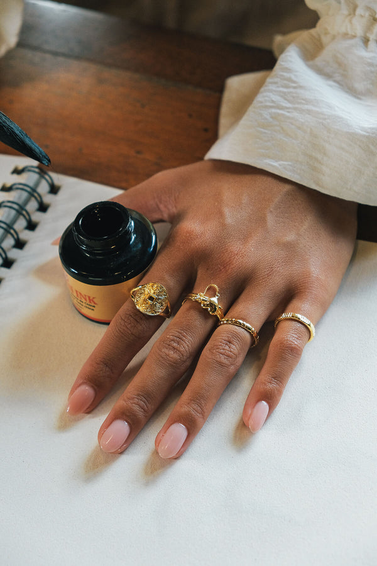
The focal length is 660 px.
Seen from the camera, the gold beaded band ring near (298, 319) lies at a depth of thirty-two centimetres.
Seen from the camera, the gold signet ring near (151, 299) lies at a depth of thirty-two centimetres.
Seen from the camera, pixel (232, 87) lies at a depth of forty-two centimetres.
Seen from the camera, the ink bottle near (105, 257) lies at a depth of thirty centimetres.
